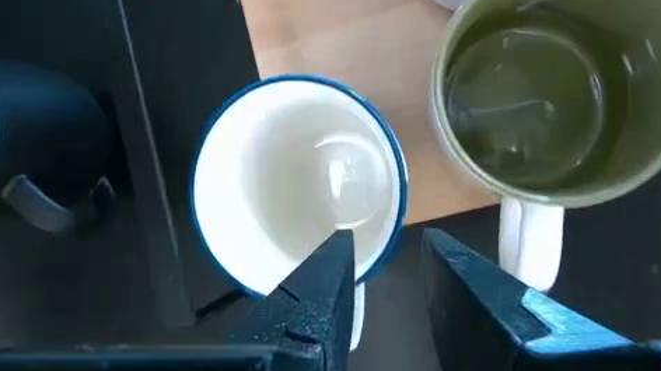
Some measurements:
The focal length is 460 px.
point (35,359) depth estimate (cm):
3.7
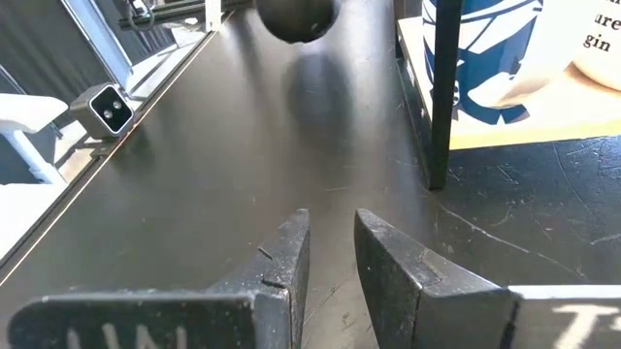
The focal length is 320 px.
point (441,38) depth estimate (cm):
14.9
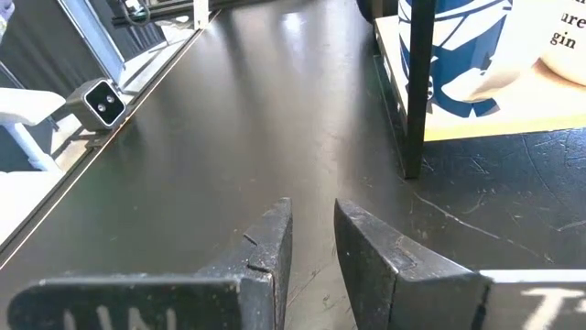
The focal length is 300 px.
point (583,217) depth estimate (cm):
17.3
